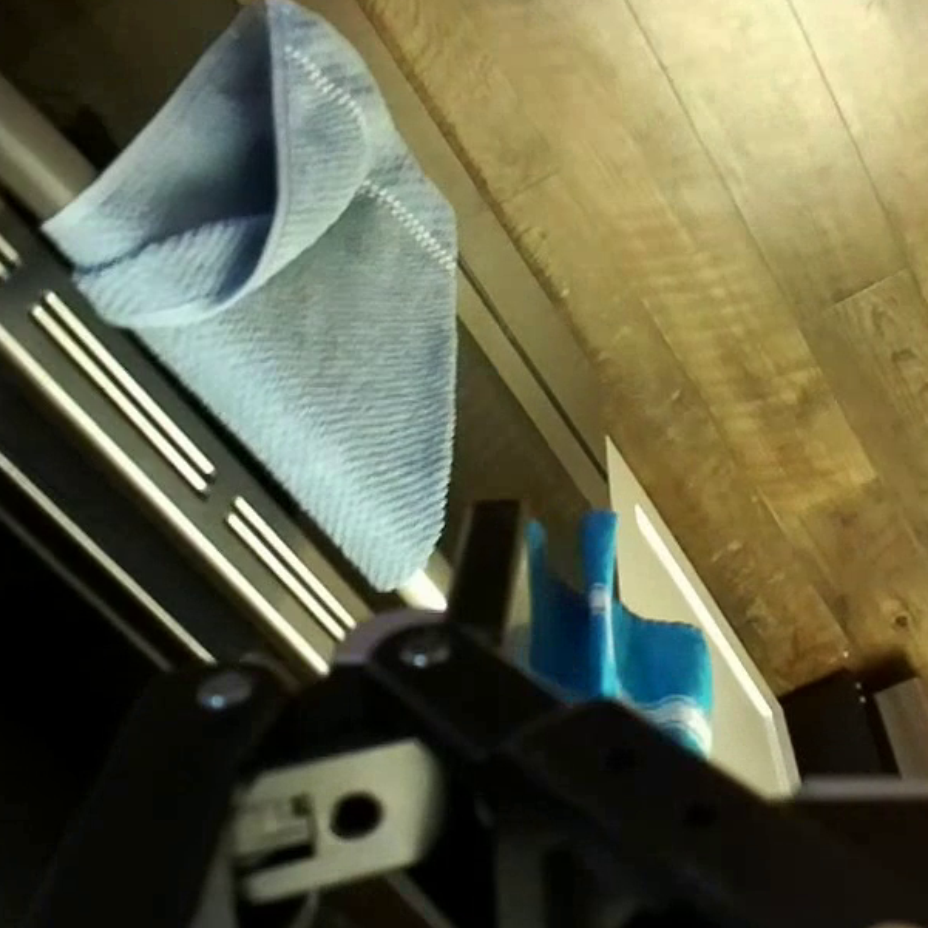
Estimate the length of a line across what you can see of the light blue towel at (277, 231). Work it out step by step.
Actual span ≈ 20.3 cm
Endpoints: (157, 112), (453, 406)
Span in pixels = sqrt((453 - 157)^2 + (406 - 112)^2) = 417 px
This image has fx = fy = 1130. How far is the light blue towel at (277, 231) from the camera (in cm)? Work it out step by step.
Distance from the camera = focal length * actual span / span in pixels = 1130 * 20.3 / 417 = 55.0 cm
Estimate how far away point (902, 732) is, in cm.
163.8
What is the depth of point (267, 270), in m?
0.49
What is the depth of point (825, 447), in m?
1.53
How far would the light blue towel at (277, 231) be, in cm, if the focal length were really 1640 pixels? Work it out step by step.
Distance from the camera = focal length * actual span / span in pixels = 1640 * 20.3 / 417 = 79.8 cm
